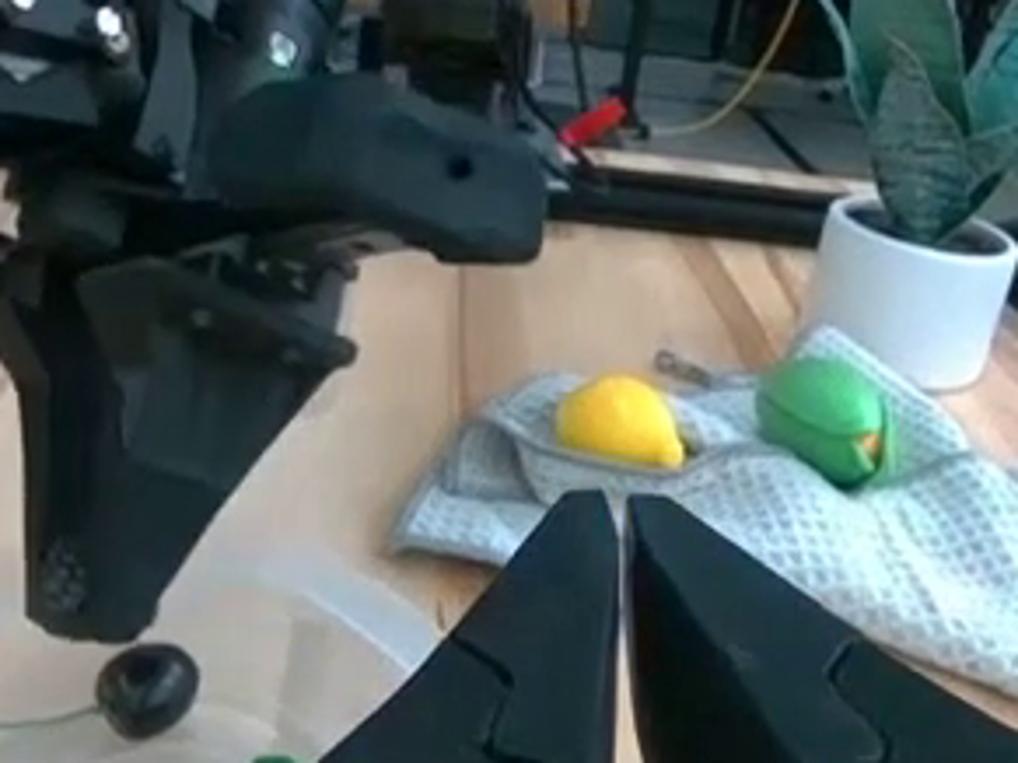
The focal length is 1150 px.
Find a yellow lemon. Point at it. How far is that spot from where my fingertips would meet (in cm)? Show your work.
Where the fingertips would meet: pixel (646, 540), depth ≈ 10.9 cm
Yellow lemon: pixel (617, 418), depth ≈ 43.0 cm
Ahead = object depth - fingertip depth = 43.0 - 10.9 = 32.1 cm
Right of the fingertips ≈ 2.0 cm
Down from the fingertips ≈ 0.9 cm
Straight-line distance = sqrt(ahead^2 + right^2 + down^2) = sqrt(32.1^2 + 2.0^2 + 0.9^2) = 32.2 cm
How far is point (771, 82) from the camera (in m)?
5.10
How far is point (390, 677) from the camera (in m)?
0.33
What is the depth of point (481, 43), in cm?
69.4
